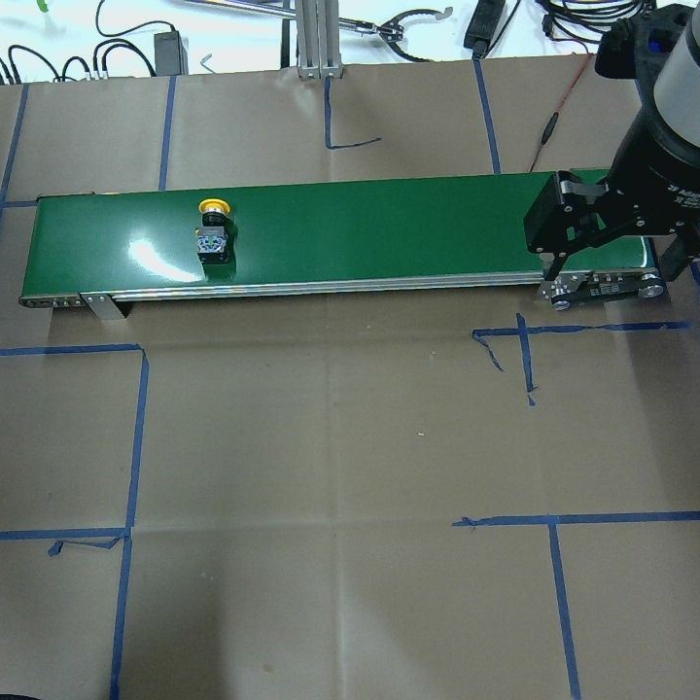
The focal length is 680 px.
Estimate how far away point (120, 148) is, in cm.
103.9
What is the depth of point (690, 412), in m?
0.825
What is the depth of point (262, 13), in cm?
122.7
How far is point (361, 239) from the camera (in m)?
0.865
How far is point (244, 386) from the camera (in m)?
0.866
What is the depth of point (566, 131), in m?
1.000
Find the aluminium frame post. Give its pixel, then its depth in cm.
(318, 23), 97.8 cm
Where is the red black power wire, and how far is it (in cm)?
(549, 128), 100.1 cm
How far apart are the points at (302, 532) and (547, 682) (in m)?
0.302
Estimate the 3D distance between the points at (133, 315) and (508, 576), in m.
0.570
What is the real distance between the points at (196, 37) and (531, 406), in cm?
89.0
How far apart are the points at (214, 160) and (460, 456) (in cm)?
56.3
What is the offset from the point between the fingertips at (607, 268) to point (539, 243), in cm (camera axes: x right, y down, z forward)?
-7.0, -1.2, -5.2
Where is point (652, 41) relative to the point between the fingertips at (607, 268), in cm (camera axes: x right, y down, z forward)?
-2.5, -12.3, -12.3
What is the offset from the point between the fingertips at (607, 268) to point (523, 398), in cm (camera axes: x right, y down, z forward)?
2.6, 12.3, 30.2
